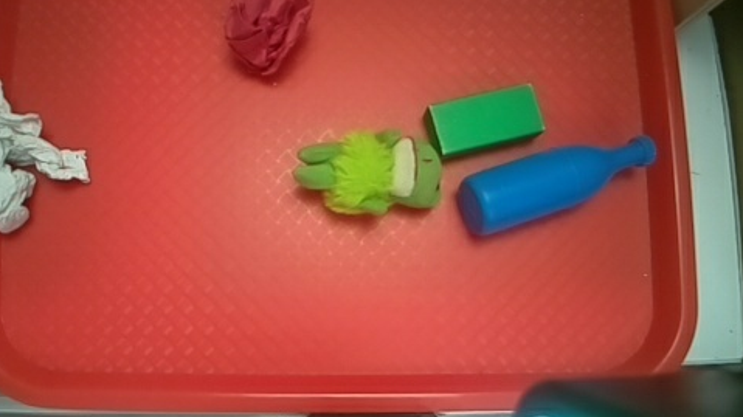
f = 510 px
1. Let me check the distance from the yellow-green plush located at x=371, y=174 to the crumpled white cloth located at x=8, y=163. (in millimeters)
192
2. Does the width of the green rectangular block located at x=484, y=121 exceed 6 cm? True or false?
False.
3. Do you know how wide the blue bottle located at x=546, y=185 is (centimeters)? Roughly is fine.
3
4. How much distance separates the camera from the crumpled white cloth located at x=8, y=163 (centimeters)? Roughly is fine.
26
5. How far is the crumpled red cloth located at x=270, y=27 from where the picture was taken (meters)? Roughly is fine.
0.25
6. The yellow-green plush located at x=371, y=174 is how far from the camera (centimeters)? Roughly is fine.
25
